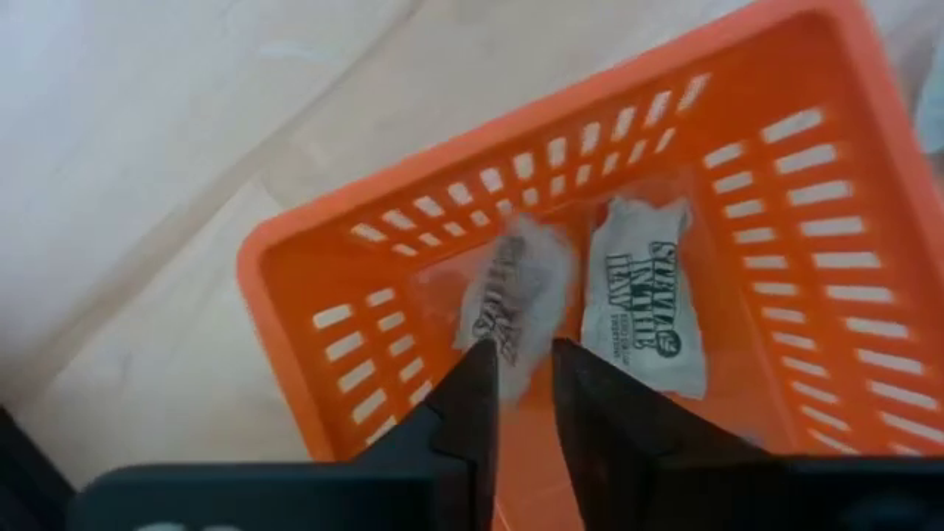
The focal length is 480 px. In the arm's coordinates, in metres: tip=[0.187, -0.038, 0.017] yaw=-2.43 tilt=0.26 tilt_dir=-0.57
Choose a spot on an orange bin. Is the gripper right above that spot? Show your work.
Orange bin: at (755, 108)
Spot straight below the gripper: (519, 336)
Offset right in the image ≈ 0.049 m
Offset up in the image ≈ 0.053 m
Image right, in the arm's axes = (cos(yaw), sin(yaw)) = (cos(-2.43), sin(-2.43)) = (-0.757, -0.653)
Image up, in the arm's axes = (-sin(yaw), cos(yaw)) = (0.653, -0.757)
Move = offset right × image right + offset up × image up = 0.049 × (-0.757, -0.653) + 0.053 × (0.653, -0.757) = (-0.002, -0.072) m
Goal = tip + move = (0.187, -0.038) + (-0.002, -0.072) = (0.185, -0.110) m
Distance to move = √((-0.002)² + (-0.072)²) = 0.072 m
Lined up (within 0.02 m)? 0.072 ≥ 0.02, so no
